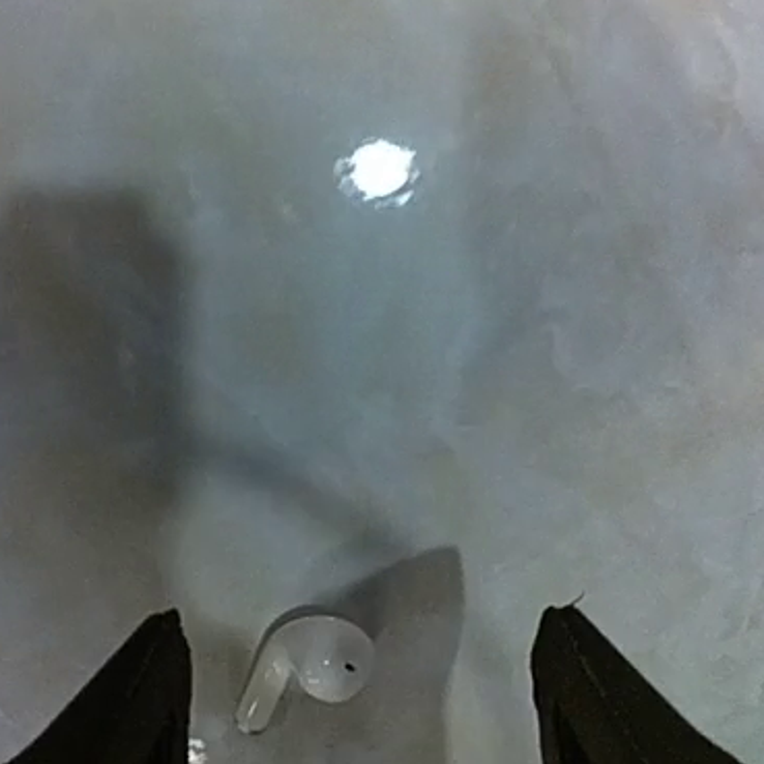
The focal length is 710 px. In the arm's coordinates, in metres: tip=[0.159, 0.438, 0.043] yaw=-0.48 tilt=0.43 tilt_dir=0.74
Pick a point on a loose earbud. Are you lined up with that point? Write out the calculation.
Loose earbud: pixel (309, 665)
Spot straight below the gripper: (337, 575)
Gap right in the image ≈ -0.005 m
Gap up in the image ≈ -0.020 m
Image right, in the arm's axes = (cos(yaw), sin(yaw)) = (cos(-0.48), sin(-0.48)) = (0.887, -0.462)
Image up, in the arm's axes = (-sin(yaw), cos(yaw)) = (0.462, 0.887)
Move = gap right * image right + gap up * image up = -0.005 * (0.887, -0.462) + (-0.020) * (0.462, 0.887) = (-0.014, -0.015) m
Target = tip + move = (0.159, 0.438) + (-0.014, -0.015) = (0.145, 0.423) m
Length of the move = sqrt((-0.014)^2 + (-0.015)^2) = 0.021 m
Lined up (within 0.02 m)? 0.021 >= 0.02, so no
